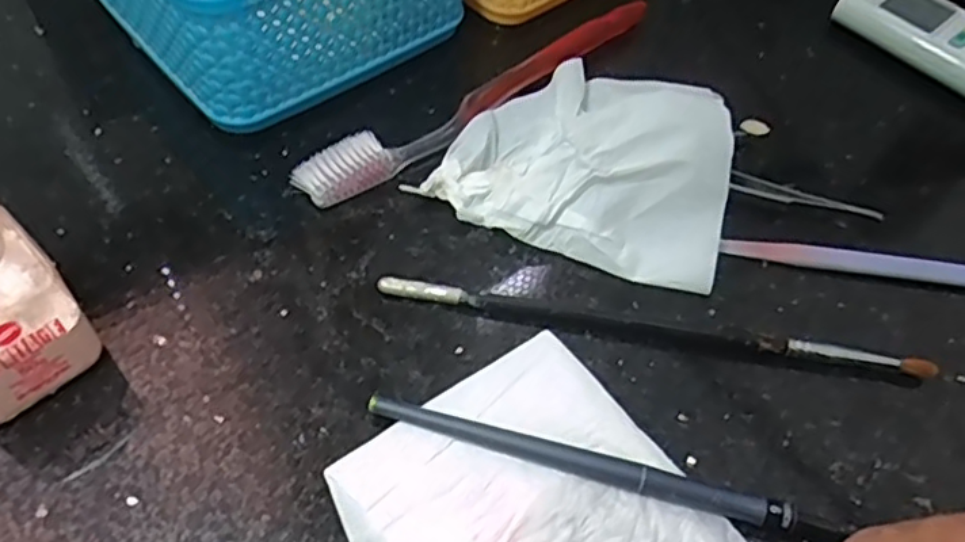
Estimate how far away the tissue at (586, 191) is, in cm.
28.7
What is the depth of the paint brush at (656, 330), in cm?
26.1
